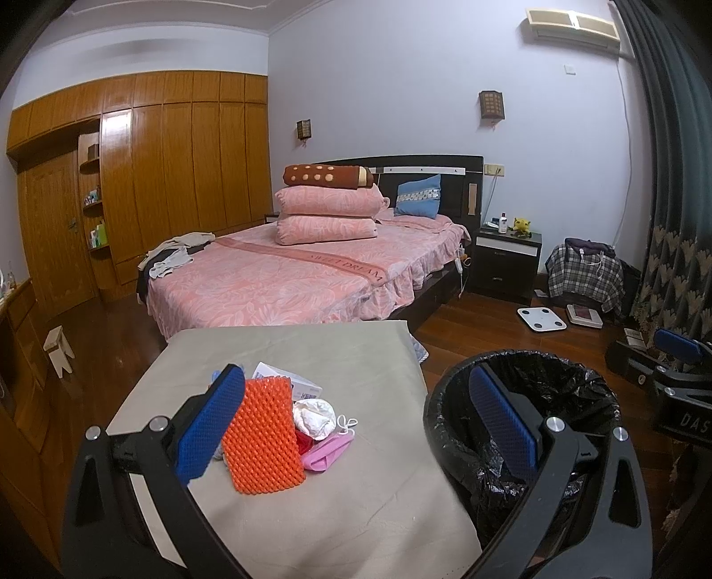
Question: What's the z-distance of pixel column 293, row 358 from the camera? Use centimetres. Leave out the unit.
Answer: 53.0

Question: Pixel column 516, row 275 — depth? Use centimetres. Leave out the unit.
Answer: 168.0

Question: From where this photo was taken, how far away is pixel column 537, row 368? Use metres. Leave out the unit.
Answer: 0.445

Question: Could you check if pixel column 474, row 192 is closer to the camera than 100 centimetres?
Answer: nope

